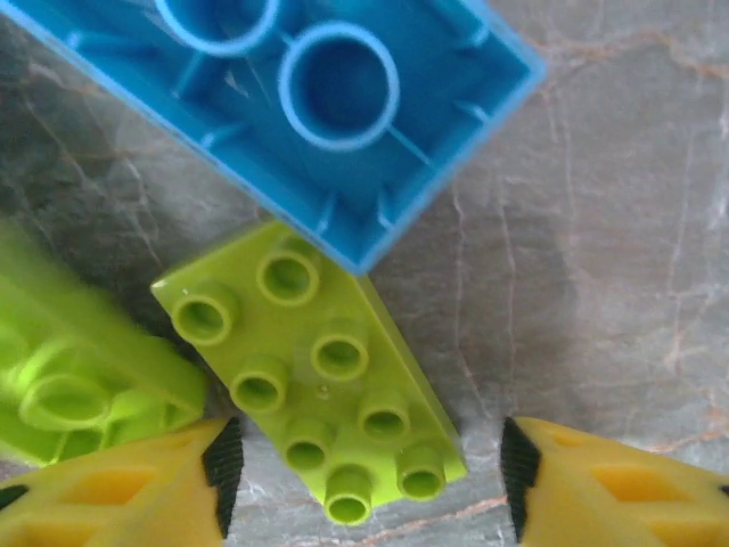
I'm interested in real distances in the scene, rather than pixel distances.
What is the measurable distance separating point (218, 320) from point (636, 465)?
0.233 ft

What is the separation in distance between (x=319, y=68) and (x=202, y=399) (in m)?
0.063

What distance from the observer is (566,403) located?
0.307 ft

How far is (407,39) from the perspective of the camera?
0.063 m

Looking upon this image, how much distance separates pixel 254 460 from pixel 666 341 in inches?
3.59

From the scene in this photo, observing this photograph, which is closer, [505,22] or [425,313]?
[505,22]

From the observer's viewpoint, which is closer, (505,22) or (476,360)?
(505,22)

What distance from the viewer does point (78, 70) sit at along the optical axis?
0.224 feet

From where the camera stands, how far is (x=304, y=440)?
0.264 feet

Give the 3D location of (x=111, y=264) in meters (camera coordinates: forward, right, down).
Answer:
(0.082, -0.048, -0.001)

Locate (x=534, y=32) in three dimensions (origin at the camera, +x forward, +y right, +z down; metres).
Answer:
(0.065, 0.025, -0.035)

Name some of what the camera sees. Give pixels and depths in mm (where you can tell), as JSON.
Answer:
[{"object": "lime green brick", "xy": [313, 376], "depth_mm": 79}, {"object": "upturned light blue brick", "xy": [308, 103]}]

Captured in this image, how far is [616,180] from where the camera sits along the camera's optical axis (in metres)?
0.074

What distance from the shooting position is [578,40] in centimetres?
6.6

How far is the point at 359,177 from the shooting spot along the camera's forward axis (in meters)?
0.071

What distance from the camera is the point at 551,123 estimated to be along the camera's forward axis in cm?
7.1

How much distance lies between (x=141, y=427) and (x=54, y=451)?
1.5 cm
